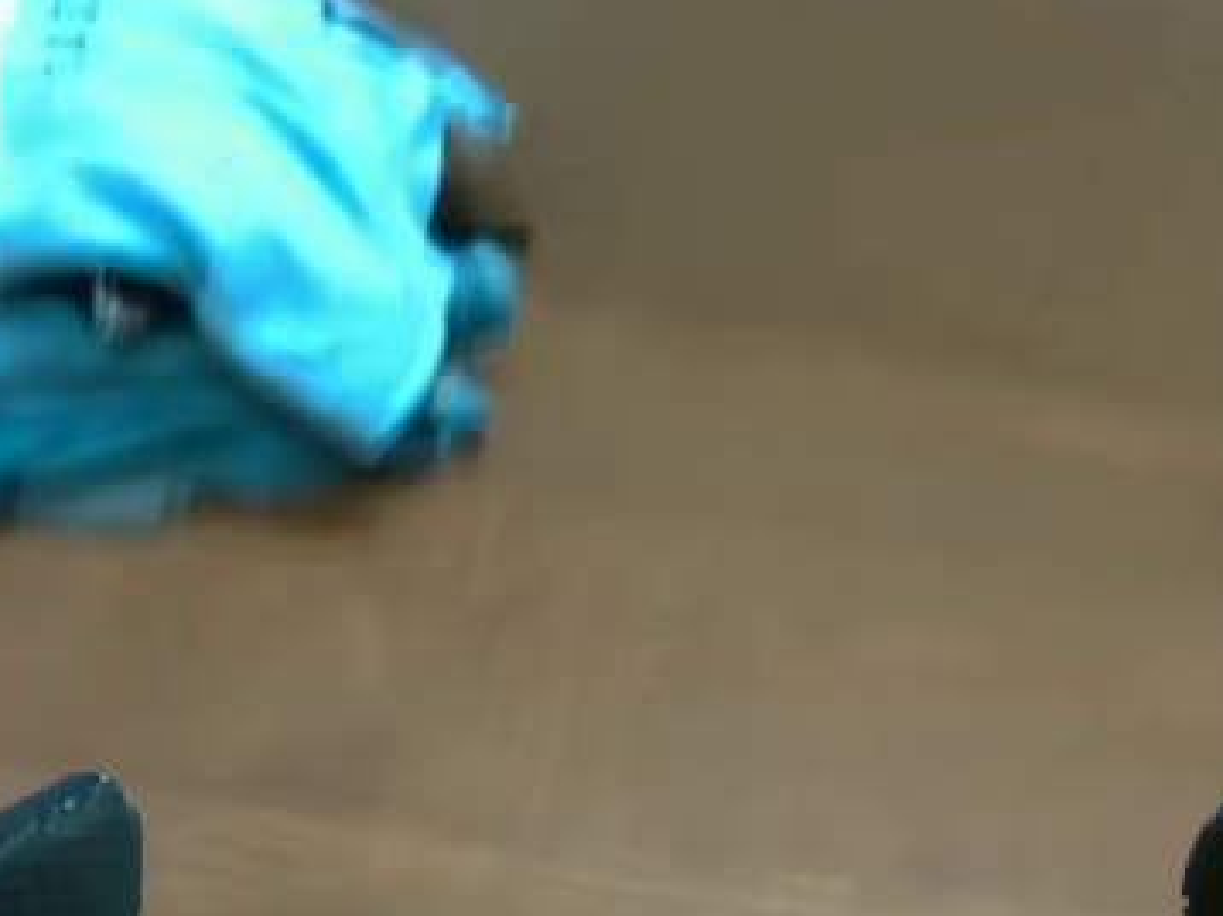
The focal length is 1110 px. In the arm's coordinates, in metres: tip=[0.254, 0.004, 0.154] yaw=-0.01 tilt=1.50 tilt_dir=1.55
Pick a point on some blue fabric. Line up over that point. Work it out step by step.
Blue fabric: pixel (148, 117)
Spot straight below the gripper: below the picture
Offset right in the picture: about -0.162 m
Offset up in the picture: about 0.284 m
Picture right, in the arm's axes = (cos(yaw), sin(yaw)) = (cos(-0.01), sin(-0.01)) = (1.000, -0.010)
Picture up, in the arm's axes = (-sin(yaw), cos(yaw)) = (0.010, 1.000)
Move = offset right * picture right + offset up * picture up = -0.162 * (1.000, -0.010) + 0.284 * (0.010, 1.000) = (-0.159, 0.286) m
New position = tip + move = (0.254, 0.004) + (-0.159, 0.286) = (0.095, 0.290) m
Distance to move = sqrt((-0.159)^2 + 0.286^2) = 0.327 m
Lined up before the move (within 0.02 m)? 0.327 >= 0.02, so no
